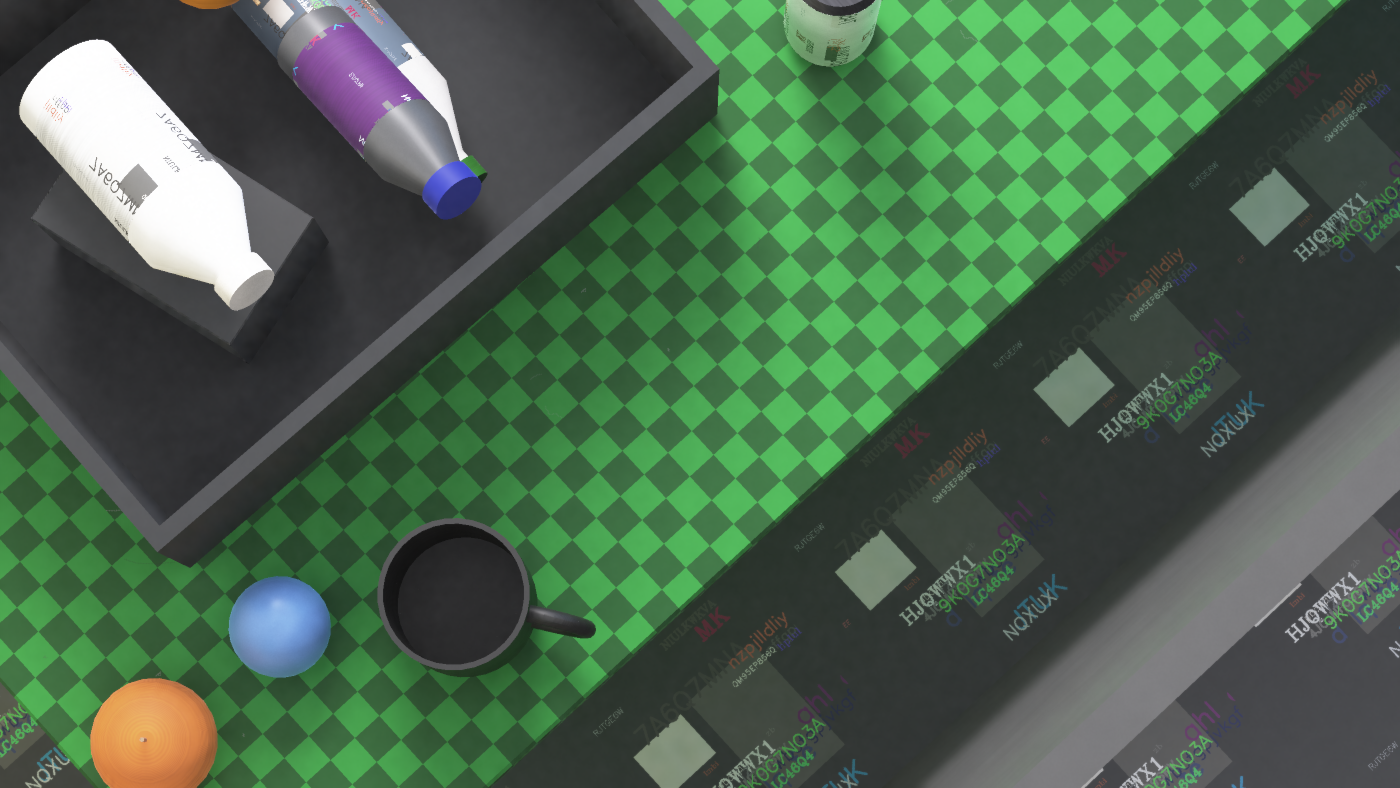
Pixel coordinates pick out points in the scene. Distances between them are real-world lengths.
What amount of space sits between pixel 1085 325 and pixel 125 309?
0.893 metres

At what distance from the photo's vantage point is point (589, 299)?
1931 millimetres

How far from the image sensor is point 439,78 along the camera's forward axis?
189.7cm

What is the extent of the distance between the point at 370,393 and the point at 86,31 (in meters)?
0.283

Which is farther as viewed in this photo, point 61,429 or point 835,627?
point 835,627

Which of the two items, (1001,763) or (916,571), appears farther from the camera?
(916,571)

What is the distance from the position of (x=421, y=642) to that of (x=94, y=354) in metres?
0.251

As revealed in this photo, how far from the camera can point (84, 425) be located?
187.6 cm

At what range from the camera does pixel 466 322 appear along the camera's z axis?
190.7 cm

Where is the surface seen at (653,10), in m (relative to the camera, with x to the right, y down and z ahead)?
(-0.025, -0.209, 1.830)

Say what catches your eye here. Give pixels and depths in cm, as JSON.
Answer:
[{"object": "ball", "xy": [279, 626], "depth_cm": 185.1}, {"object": "mug", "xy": [464, 599], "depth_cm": 190.6}]

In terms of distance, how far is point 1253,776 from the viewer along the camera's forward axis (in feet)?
8.279

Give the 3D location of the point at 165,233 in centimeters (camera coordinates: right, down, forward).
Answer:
(-28.2, -8.5, 177.1)

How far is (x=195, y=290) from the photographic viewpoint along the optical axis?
6.057 feet

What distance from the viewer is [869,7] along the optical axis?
1.825 metres

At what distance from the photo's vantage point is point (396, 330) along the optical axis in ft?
5.931

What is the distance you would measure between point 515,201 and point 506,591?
22.5 centimetres

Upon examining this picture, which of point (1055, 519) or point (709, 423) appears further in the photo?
point (1055, 519)
